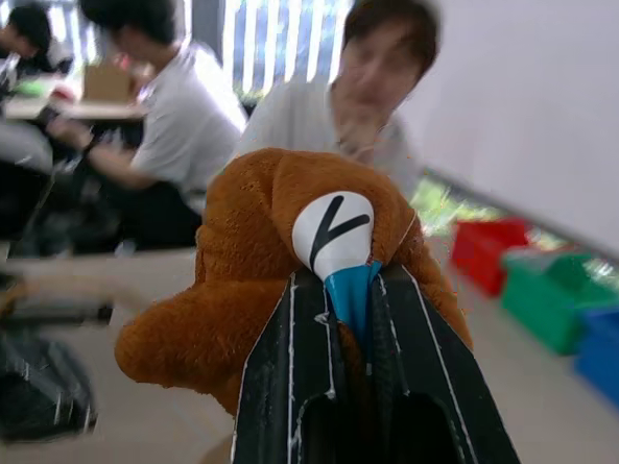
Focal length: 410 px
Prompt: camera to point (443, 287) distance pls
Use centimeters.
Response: 11.1cm

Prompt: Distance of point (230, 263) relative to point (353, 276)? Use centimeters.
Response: 4.1cm

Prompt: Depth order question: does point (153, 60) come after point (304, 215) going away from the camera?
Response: Yes

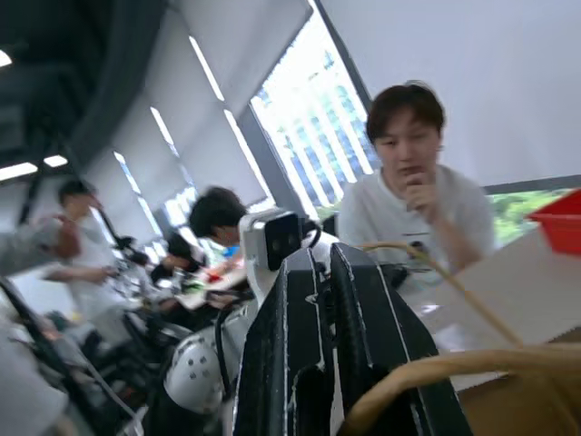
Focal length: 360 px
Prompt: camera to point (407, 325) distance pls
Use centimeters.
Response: 6.5cm

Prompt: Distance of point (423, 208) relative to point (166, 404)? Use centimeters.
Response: 67.6cm

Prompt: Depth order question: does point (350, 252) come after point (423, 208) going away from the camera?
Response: No

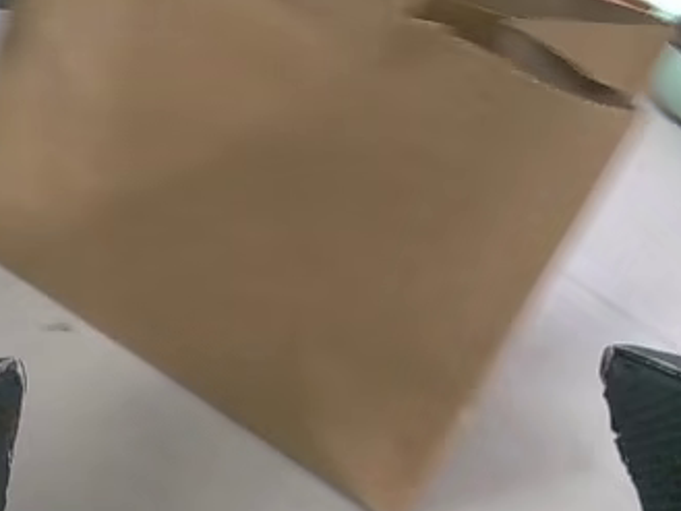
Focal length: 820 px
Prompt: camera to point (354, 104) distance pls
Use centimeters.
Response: 21.6cm

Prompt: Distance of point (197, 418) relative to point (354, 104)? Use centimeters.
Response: 10.8cm

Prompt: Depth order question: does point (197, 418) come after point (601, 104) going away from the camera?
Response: Yes

